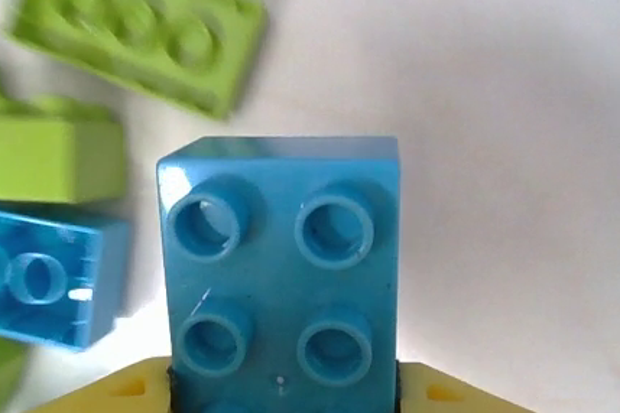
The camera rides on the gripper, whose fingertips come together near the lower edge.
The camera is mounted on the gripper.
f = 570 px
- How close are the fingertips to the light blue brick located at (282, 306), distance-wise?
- About 0.029 metres
